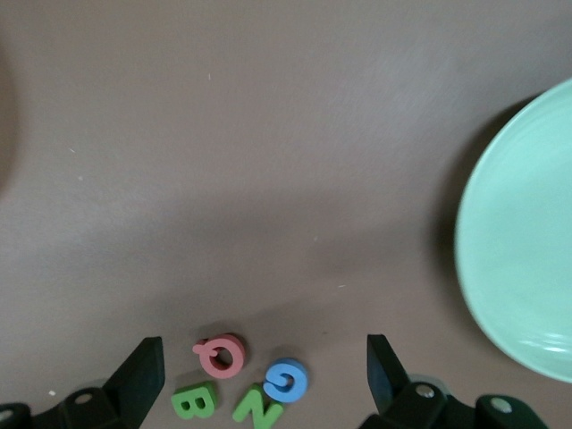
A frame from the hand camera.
### Turning the image 90 degrees clockwise, in which half would the small green lower-case letter near (195, 399) land, top or bottom?
A. bottom
B. top
B. top

### If the small green lower-case letter near (195, 399) were pushed directly toward the centre of the photo, which way would it move in the image, left or right?
A. left
B. right
B. right

